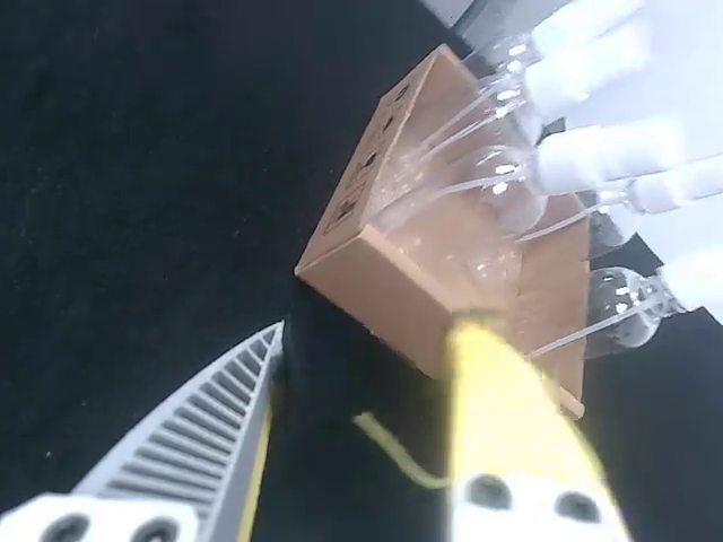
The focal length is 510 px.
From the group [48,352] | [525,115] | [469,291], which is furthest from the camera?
[469,291]

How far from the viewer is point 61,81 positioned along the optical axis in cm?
21.1

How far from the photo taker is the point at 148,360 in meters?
0.191

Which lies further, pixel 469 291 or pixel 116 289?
pixel 469 291

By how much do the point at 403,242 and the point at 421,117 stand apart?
0.319 feet

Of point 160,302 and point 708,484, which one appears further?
point 708,484

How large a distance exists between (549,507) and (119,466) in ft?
0.214

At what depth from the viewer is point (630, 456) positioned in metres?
0.356

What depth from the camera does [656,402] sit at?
407 millimetres

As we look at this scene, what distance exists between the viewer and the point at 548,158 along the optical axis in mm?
194

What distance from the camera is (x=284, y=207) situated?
25.6cm

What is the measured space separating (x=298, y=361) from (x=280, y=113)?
0.136 meters

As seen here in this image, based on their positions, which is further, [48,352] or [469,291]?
[469,291]

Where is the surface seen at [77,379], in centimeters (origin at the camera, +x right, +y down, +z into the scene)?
(-9.2, 3.9, 17.5)

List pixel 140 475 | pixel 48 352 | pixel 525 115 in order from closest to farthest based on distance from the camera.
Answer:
pixel 140 475, pixel 48 352, pixel 525 115

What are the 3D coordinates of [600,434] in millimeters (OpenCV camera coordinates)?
(167, 113, 343)

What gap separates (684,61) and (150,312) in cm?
63.0

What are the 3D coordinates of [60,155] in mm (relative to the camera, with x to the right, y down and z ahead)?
(-112, -42, 199)

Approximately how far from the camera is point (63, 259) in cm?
18.6

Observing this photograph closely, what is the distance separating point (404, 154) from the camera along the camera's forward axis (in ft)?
1.074

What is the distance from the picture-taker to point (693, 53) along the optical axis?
1.833ft

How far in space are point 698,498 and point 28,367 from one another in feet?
1.503

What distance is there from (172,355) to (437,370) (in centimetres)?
13.3
